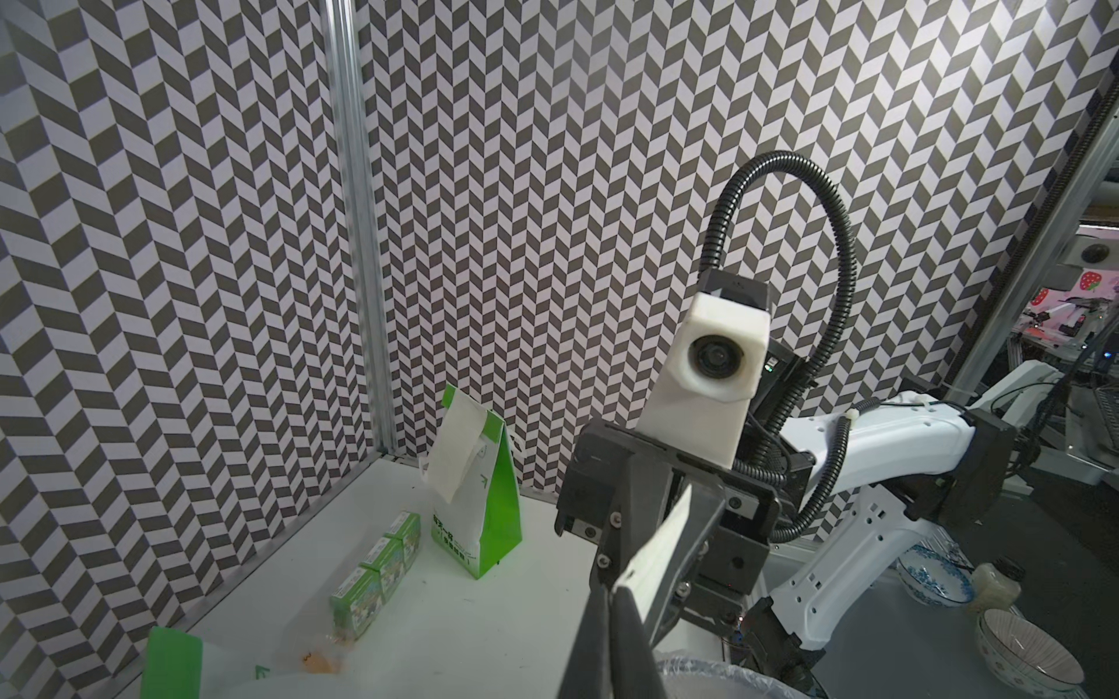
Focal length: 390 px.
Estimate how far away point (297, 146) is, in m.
0.517
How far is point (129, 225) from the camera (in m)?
0.375
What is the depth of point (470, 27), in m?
0.525
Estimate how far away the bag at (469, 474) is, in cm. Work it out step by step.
Real size ≈ 26.8 cm
Opposite edges: (459, 391), (483, 574)
Apparent size = √((483 − 459)² + (574 − 391)²) = 185 px
Depth = focal length × real size ÷ apparent size = 390 × 26.8 ÷ 185 = 56.5 cm
